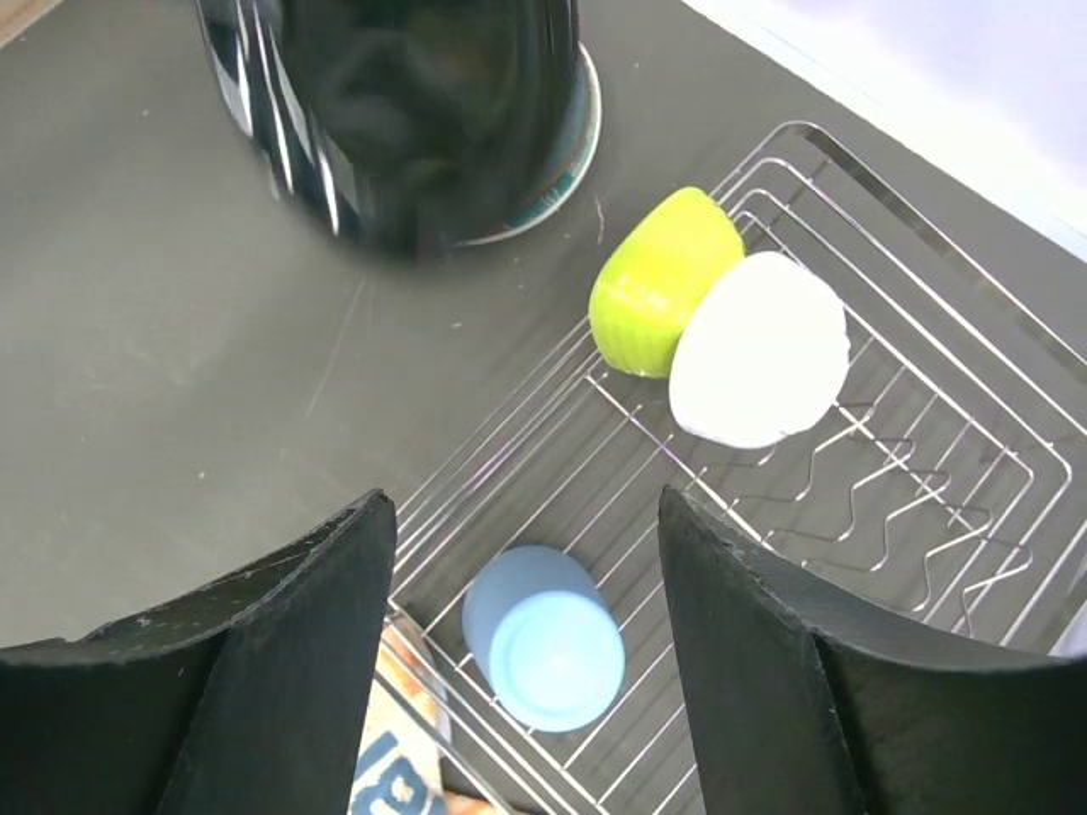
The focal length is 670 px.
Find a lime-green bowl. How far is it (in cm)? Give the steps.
Pixel: (676, 253)
Opposite edges: (608, 364), (712, 200)
Apparent size = √((712 − 608)² + (364 − 200)²) = 194 px
Actual size ≈ 10.5 cm
Distance from the camera = focal length × actual size ÷ apparent size = 670 × 10.5 ÷ 194 = 36.3 cm
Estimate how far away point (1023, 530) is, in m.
0.476
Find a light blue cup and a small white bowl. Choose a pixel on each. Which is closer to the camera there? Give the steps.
Light blue cup: at (540, 632), depth ≈ 29.1 cm
Small white bowl: at (760, 365), depth ≈ 32.9 cm
Comparison: 29.1 < 32.9
Closer: light blue cup
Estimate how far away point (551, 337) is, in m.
0.476
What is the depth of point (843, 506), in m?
0.468
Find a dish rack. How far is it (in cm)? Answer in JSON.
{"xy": [934, 496], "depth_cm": 47.4}
